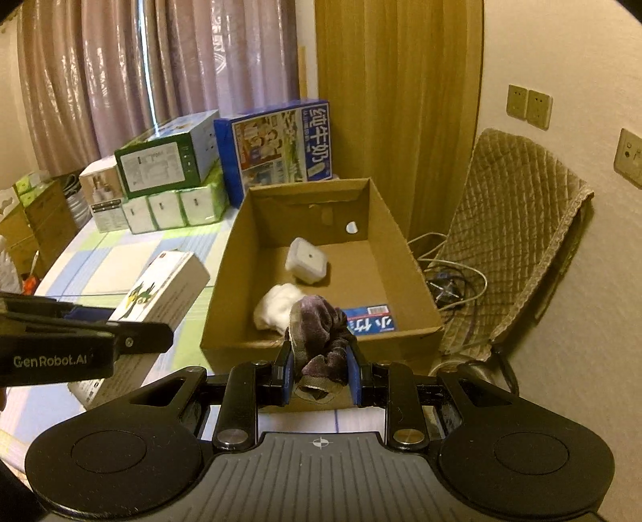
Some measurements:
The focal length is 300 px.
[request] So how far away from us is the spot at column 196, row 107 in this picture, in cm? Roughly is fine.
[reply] 133 cm.
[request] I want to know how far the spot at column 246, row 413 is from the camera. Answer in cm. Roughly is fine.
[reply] It's roughly 7 cm from the lens.
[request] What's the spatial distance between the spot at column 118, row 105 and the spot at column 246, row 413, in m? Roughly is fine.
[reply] approx 1.88 m
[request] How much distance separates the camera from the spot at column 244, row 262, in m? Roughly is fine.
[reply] That's 0.43 m.
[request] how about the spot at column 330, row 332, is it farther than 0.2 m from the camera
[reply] Nope
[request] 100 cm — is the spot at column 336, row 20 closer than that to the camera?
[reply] Yep
